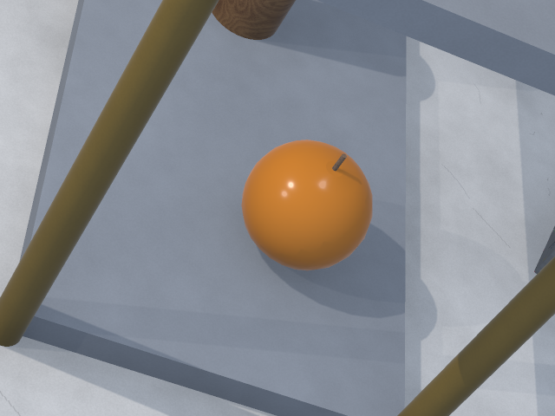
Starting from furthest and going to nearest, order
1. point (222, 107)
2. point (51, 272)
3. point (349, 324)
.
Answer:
point (222, 107)
point (349, 324)
point (51, 272)

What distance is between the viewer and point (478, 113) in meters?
0.902

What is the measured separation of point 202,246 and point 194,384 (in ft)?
0.234

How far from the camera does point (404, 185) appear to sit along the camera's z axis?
809mm

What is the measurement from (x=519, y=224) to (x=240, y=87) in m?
0.184

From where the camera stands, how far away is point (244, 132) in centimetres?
78.0

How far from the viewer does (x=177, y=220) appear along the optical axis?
722 millimetres

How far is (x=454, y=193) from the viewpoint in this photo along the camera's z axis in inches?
33.42

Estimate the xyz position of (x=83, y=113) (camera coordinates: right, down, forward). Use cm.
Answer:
(-9.5, -4.7, 73.8)

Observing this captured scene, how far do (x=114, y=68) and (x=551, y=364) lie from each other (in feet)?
0.915

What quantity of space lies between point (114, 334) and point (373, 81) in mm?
258

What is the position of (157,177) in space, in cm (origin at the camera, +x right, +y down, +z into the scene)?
(-5.9, -1.5, 73.4)

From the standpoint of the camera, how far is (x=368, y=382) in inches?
28.08

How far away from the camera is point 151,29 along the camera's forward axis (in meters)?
0.519

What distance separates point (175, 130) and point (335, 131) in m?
0.098

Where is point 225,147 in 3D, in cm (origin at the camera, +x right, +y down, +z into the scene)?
(-2.6, -3.1, 76.6)

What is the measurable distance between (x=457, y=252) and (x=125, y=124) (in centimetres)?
31.8

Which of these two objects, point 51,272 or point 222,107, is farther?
point 222,107

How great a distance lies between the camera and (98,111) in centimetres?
74.3

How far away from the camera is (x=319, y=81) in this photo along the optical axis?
2.723 ft

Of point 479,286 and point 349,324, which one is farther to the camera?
point 479,286

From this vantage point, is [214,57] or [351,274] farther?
[214,57]

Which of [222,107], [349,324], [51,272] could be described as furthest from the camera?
[222,107]
